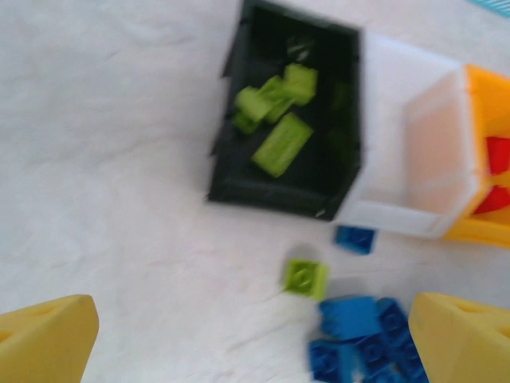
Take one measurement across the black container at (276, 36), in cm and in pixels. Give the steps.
Real size ≈ 17.8 cm
Edge pixels: (279, 210), (306, 15)
Size in the image = √((306 − 279)² + (210 − 15)²) = 197 px
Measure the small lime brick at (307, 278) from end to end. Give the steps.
Real size ≈ 3.7 cm
Edge pixels: (285, 275), (326, 282)
Size in the image = √((326 − 285)² + (282 − 275)²) = 42 px
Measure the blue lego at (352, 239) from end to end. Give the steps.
Real size ≈ 3.7 cm
Edge pixels: (335, 236), (373, 243)
Size in the image = √((373 − 335)² + (243 − 236)²) = 39 px
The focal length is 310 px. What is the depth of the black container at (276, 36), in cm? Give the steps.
Depth = focal length × real size ÷ size in the image = 310 × 17.8 ÷ 197 = 28.0 cm
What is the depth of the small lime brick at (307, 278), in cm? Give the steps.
Depth = focal length × real size ÷ size in the image = 310 × 3.7 ÷ 42 = 27.3 cm
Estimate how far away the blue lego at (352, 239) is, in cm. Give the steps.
Depth = focal length × real size ÷ size in the image = 310 × 3.7 ÷ 39 = 29.4 cm
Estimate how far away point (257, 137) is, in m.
0.323
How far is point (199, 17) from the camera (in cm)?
34.4
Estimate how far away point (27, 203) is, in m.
0.254
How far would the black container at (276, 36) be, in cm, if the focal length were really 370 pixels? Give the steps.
Depth = focal length × real size ÷ size in the image = 370 × 17.8 ÷ 197 = 33.4 cm
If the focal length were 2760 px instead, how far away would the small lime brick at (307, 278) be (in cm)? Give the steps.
Depth = focal length × real size ÷ size in the image = 2760 × 3.7 ÷ 42 = 243.1 cm
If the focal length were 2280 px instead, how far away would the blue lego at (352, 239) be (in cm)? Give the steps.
Depth = focal length × real size ÷ size in the image = 2280 × 3.7 ÷ 39 = 216.3 cm
